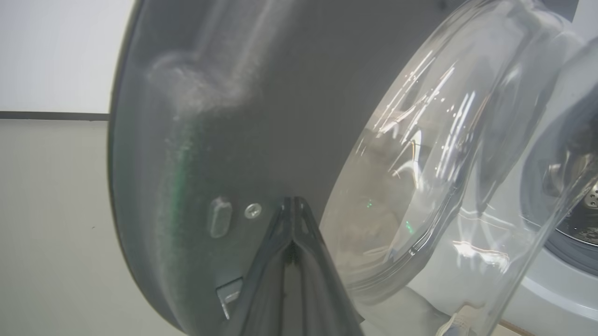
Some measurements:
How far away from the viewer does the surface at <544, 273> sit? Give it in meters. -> 0.371
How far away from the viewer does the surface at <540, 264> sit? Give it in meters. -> 0.370
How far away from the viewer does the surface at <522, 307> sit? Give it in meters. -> 0.406
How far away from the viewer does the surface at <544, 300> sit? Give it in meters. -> 0.378
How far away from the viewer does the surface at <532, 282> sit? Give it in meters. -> 0.384
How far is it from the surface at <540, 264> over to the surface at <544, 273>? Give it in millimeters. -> 20
